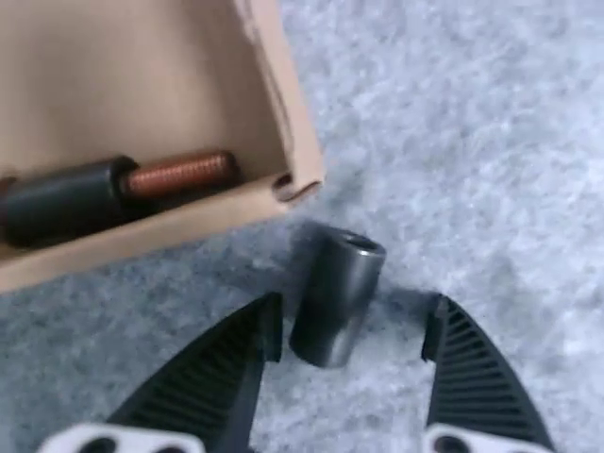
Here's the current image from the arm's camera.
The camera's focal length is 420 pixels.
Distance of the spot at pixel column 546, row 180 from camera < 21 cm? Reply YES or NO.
YES
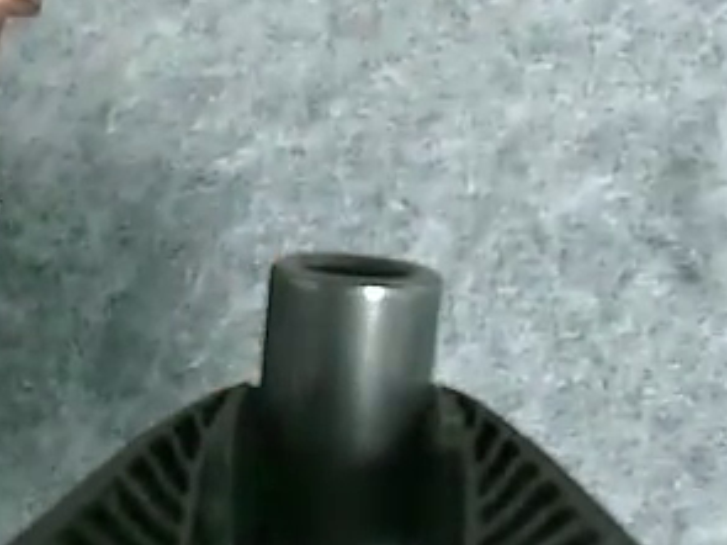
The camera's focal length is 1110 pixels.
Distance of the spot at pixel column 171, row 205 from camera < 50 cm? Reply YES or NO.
YES
